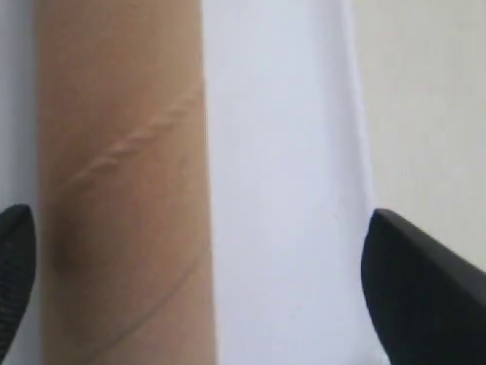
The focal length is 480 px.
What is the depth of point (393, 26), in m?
0.285
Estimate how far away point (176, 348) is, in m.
0.132
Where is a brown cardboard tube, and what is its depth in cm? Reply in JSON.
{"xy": [128, 302], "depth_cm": 12.9}
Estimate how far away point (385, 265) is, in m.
0.108
